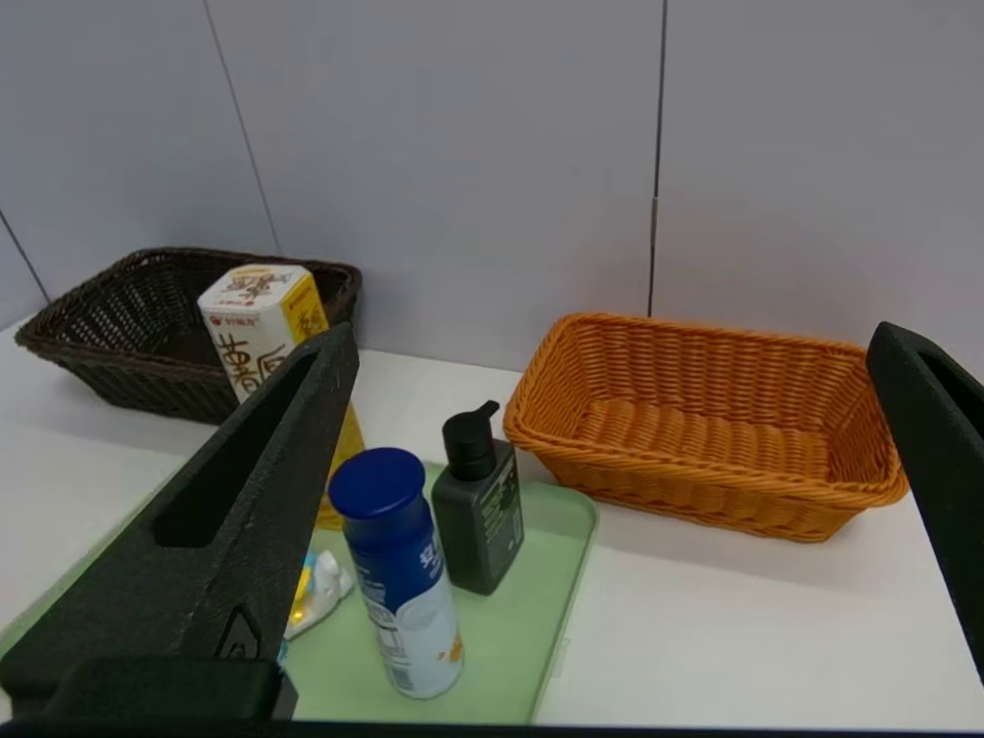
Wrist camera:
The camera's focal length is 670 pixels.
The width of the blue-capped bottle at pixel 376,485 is 4.5 centimetres.
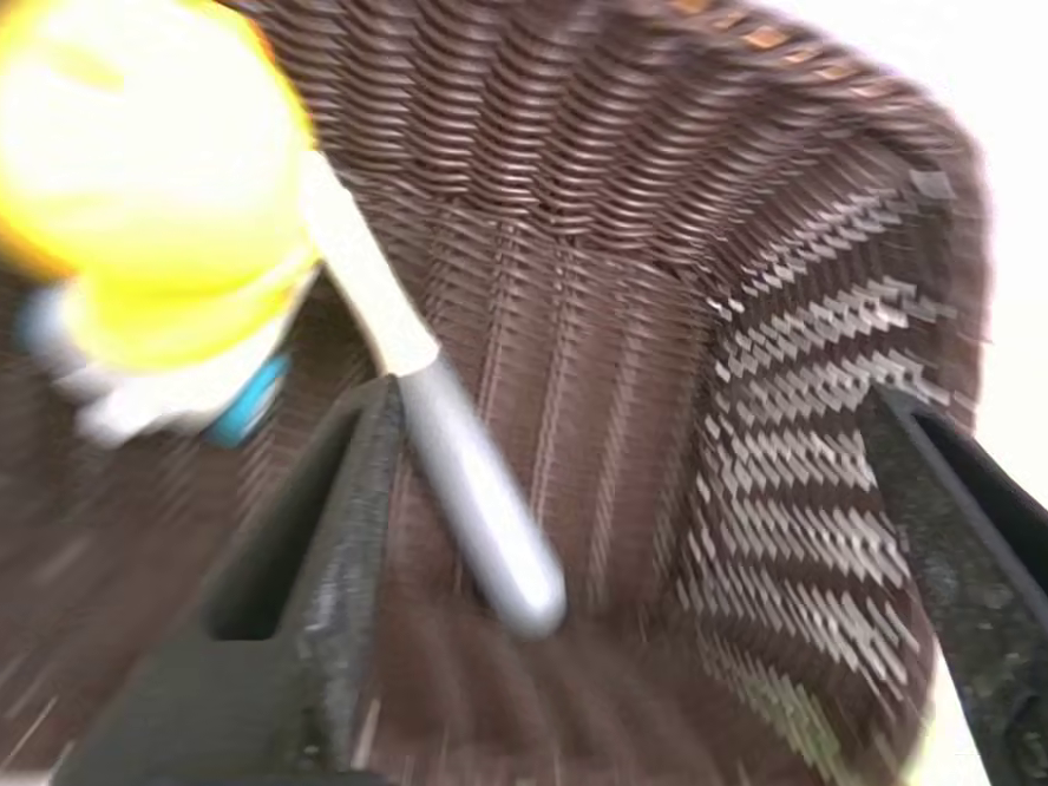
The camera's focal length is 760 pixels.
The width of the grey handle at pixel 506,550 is 2.3 centimetres.
